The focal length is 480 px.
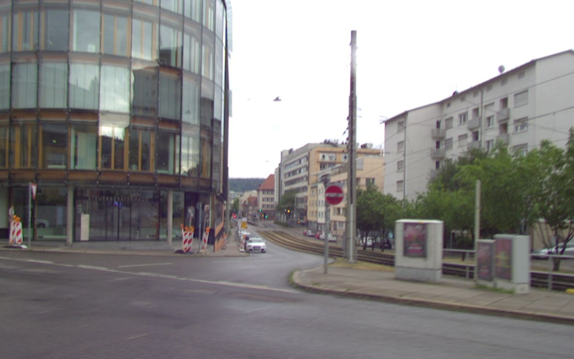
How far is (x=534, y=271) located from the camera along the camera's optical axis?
10.8 m

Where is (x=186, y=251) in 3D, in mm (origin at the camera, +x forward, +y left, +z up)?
(26778, 5745, -3984)

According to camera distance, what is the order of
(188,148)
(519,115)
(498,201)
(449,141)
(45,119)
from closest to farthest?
(45,119) < (498,201) < (188,148) < (519,115) < (449,141)

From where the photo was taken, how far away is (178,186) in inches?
1132

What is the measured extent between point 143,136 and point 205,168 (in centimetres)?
456

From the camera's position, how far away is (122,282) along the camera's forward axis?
1117 cm

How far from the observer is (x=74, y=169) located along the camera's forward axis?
25.8 m

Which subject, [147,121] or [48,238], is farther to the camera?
[48,238]

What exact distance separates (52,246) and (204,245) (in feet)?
27.7

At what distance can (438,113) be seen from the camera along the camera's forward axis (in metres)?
69.6

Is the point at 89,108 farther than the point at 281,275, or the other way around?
the point at 89,108

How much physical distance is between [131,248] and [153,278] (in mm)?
16064

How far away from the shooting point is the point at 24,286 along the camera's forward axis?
396 inches

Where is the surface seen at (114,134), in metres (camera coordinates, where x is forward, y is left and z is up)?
(26.72, 9.79, 2.50)

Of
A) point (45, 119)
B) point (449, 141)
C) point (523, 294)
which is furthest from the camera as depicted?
point (449, 141)

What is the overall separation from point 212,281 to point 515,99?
51.5 m

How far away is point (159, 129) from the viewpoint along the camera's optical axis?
28129 mm

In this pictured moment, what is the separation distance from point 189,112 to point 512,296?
2337 cm

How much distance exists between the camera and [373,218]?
50453mm

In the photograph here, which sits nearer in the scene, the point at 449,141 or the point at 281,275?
the point at 281,275

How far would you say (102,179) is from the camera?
1033 inches

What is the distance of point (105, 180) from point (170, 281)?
16595 millimetres

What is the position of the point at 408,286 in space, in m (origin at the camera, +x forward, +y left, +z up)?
(10.59, -2.61, -2.28)
